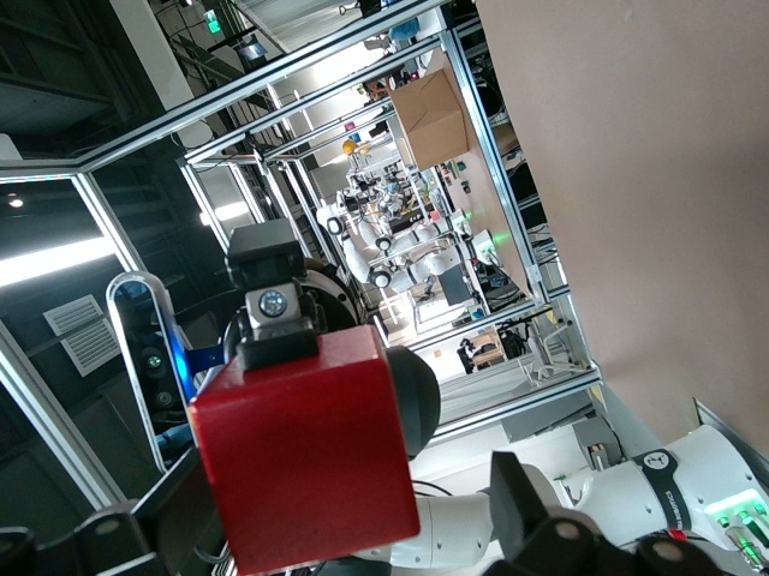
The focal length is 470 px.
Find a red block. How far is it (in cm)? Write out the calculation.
Pixel: (300, 437)
Edges: (209, 479), (399, 427)
Apparent size = √((399 − 209)² + (479 − 427)²) = 197 px
Real size ≈ 5.3 cm
Depth = focal length × real size ÷ apparent size = 470 × 5.3 ÷ 197 = 12.6 cm
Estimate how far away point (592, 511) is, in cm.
72.2
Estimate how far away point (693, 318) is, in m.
0.71
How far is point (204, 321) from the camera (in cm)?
32.3
